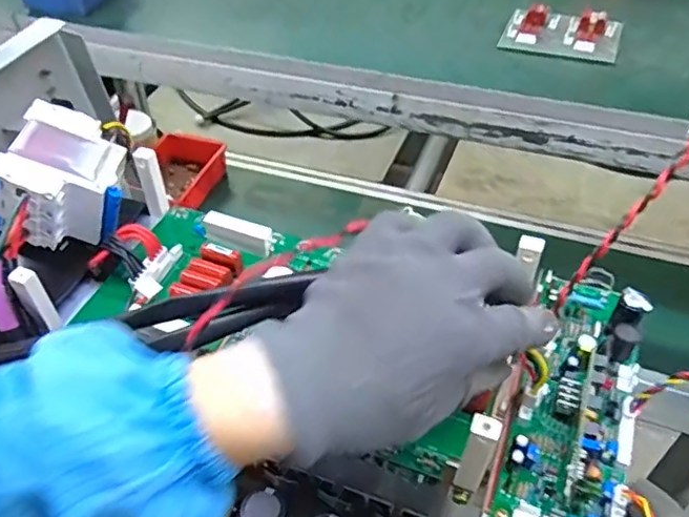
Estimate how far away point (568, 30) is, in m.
0.656
